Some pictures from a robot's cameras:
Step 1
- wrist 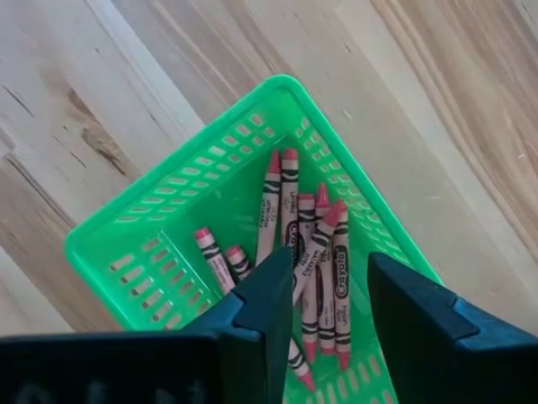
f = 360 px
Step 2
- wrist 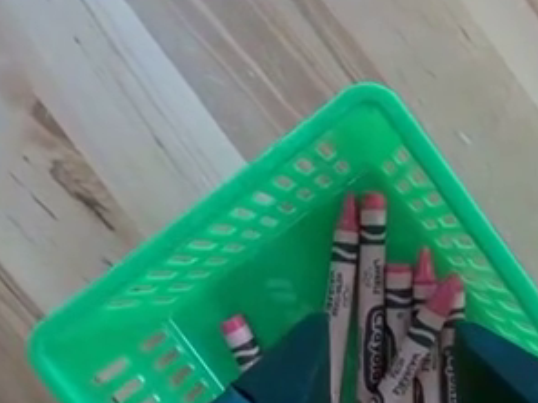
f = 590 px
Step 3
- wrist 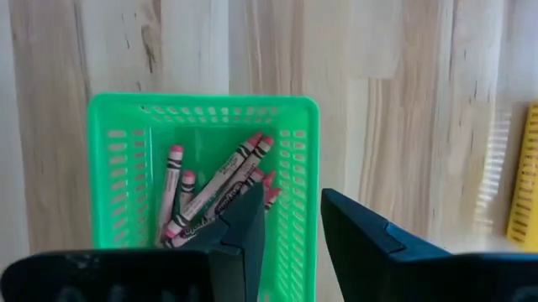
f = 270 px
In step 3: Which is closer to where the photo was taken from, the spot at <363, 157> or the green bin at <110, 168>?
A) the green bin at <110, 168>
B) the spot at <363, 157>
A)
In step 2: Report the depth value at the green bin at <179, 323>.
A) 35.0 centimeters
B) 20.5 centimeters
B)
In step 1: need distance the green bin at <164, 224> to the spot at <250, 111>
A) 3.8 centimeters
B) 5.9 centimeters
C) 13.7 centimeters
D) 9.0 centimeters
D)
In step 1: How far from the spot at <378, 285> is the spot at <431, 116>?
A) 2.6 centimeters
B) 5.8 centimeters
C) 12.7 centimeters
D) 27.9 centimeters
C)
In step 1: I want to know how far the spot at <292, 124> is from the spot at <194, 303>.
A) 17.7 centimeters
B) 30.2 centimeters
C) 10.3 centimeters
C)
